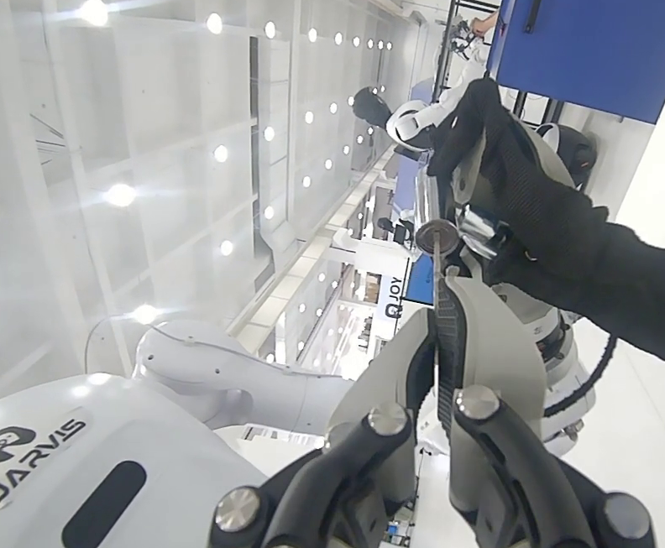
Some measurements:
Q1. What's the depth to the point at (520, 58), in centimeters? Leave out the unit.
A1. 98

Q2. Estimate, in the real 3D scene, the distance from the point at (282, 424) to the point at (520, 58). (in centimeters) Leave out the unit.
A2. 101

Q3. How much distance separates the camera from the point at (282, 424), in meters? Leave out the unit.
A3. 0.53

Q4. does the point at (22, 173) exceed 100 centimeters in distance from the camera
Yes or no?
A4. Yes

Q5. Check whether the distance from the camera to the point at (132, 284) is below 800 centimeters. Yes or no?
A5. Yes

